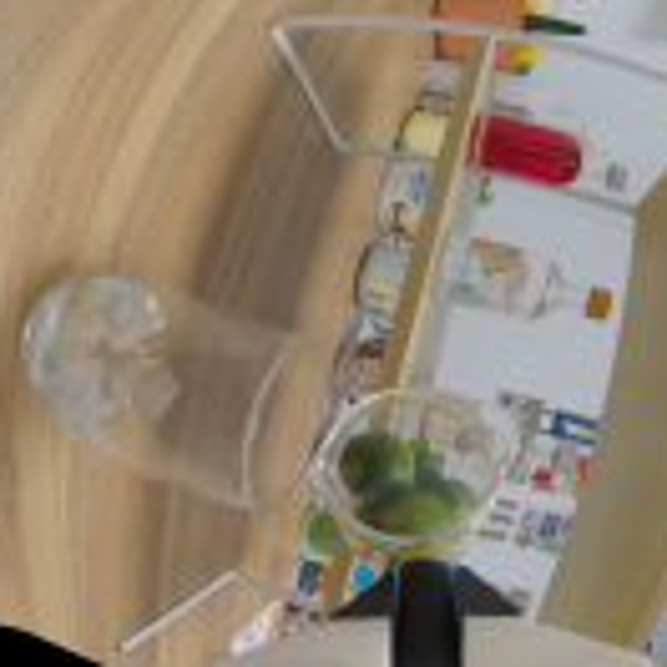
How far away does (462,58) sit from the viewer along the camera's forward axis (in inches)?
26.45

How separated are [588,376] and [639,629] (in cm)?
190.4

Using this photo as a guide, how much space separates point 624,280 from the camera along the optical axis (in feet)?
5.793

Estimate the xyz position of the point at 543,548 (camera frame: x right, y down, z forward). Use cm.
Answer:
(94.3, 100.6, 171.1)

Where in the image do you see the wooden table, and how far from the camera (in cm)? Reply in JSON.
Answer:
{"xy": [154, 98], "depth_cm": 20.2}

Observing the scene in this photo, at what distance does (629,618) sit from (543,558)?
195.1cm

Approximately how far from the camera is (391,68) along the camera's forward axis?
1.700ft

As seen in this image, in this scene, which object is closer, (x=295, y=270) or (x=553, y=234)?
(x=295, y=270)

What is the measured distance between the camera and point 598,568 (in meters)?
0.237

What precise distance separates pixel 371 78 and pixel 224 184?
0.289 meters

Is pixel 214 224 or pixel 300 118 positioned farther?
pixel 300 118

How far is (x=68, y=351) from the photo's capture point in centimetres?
14.3

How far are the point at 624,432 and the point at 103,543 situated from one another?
1.250ft

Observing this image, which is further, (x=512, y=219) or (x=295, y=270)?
(x=512, y=219)

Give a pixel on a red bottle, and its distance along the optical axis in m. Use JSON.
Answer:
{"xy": [528, 149], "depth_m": 0.223}

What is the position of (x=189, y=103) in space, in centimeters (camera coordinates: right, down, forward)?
(-9.3, -13.8, 23.0)

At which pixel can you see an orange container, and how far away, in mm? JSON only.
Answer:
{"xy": [472, 2], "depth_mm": 544}

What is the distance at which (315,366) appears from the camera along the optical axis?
0.534ft

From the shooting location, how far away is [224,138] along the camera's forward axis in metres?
0.276

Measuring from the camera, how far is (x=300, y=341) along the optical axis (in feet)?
0.468
